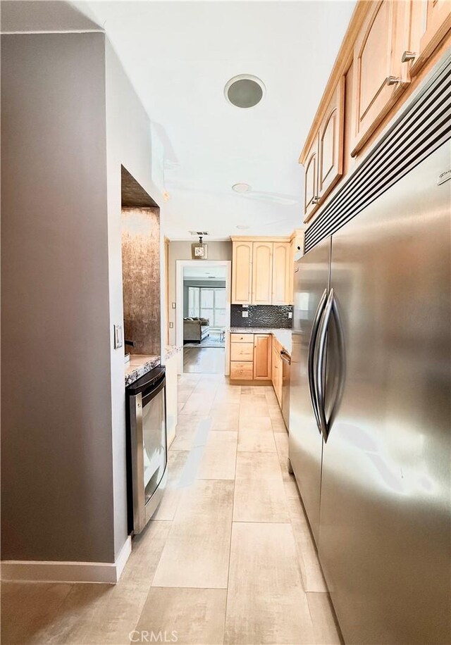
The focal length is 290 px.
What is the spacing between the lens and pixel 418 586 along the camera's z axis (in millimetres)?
665

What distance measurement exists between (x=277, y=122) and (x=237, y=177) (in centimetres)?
91

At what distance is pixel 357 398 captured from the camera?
1.01 metres

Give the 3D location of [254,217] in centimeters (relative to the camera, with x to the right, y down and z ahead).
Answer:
(40, -148, 411)

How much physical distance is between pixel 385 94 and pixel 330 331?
890 millimetres

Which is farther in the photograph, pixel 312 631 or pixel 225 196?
pixel 225 196

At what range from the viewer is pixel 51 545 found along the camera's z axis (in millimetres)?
1447

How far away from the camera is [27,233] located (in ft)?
4.45

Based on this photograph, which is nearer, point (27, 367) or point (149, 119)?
point (27, 367)

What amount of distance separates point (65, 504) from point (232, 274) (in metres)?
4.39

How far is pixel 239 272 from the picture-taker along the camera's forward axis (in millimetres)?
5324

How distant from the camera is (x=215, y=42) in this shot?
4.33 ft

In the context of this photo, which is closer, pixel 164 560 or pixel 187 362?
pixel 164 560

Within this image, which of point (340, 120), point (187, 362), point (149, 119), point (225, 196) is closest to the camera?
point (340, 120)

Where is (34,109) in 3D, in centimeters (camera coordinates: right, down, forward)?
(-87, -97, 133)

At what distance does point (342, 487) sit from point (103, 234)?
1.50m

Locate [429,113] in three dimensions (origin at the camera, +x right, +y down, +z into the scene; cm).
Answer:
(52, -54, 74)

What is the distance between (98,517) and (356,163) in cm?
209

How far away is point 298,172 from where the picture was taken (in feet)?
8.52

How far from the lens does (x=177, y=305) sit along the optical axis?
570 cm

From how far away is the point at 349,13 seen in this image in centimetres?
117

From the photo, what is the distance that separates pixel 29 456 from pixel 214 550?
44.0 inches

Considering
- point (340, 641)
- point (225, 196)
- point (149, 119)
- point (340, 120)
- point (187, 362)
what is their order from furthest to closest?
point (187, 362) > point (225, 196) > point (149, 119) > point (340, 120) > point (340, 641)
